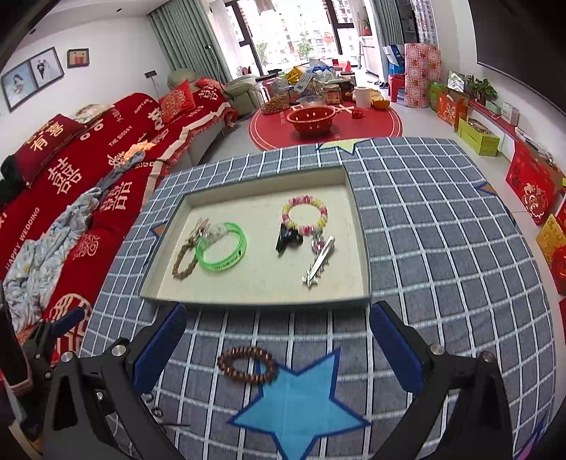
more remote of the spot at pixel <306, 328> and the spot at pixel <192, 68>:
The spot at pixel <192, 68>
the spot at pixel <163, 334> observed depth:
80 mm
farther from camera (the spot at pixel <226, 63> vs the spot at pixel <312, 308>):
The spot at pixel <226, 63>
which farther the spot at pixel <136, 297> vs the spot at pixel <243, 347>:
The spot at pixel <136, 297>
the spot at pixel <312, 308> / the spot at pixel <163, 334> distance:
151 mm
the spot at pixel <226, 63> to the spot at pixel <243, 347> dist:
3557 mm
3D distance between the spot at pixel <306, 328> and the spot at pixel <136, 297>:
274 mm
